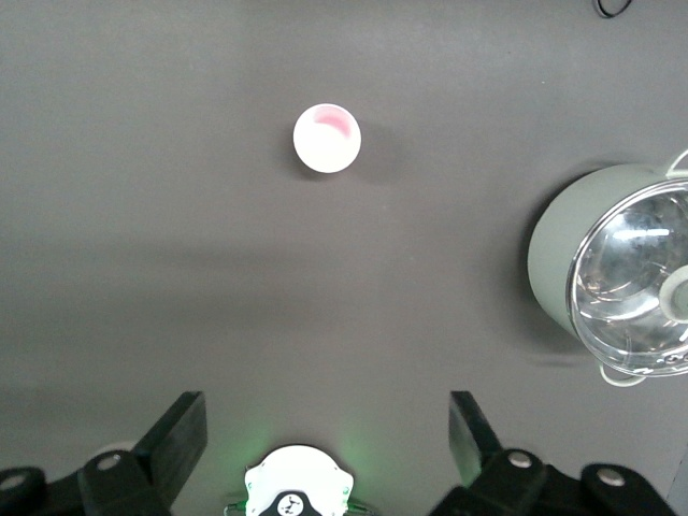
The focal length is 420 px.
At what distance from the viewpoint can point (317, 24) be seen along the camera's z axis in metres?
0.512

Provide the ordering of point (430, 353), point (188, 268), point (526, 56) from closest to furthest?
point (526, 56), point (188, 268), point (430, 353)

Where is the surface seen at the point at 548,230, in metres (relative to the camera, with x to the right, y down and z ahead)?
(0.263, -0.038, 0.539)

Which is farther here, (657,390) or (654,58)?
(657,390)

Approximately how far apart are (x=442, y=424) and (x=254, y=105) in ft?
1.871

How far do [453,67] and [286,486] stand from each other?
25.84 inches

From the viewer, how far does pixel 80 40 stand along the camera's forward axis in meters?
0.514

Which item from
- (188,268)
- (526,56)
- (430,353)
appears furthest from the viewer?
(430,353)

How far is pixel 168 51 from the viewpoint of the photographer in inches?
20.41

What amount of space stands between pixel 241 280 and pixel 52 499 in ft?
1.697

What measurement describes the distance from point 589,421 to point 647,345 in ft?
0.718

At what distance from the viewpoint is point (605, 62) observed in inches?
20.75

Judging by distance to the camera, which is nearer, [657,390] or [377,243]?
[377,243]

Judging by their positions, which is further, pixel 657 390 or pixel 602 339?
pixel 657 390

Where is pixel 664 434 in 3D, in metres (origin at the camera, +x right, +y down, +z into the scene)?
(0.541, 0.298, 0.702)

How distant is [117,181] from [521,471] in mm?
607

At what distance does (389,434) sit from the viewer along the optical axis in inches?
27.35

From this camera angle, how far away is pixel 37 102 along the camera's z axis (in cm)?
53.4

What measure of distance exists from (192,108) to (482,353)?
54.9 cm

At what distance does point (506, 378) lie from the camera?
2.182 ft

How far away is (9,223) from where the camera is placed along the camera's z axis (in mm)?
581

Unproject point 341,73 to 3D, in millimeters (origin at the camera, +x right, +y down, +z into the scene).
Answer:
(-7, -238, 529)

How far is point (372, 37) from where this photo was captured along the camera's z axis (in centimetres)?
51.7
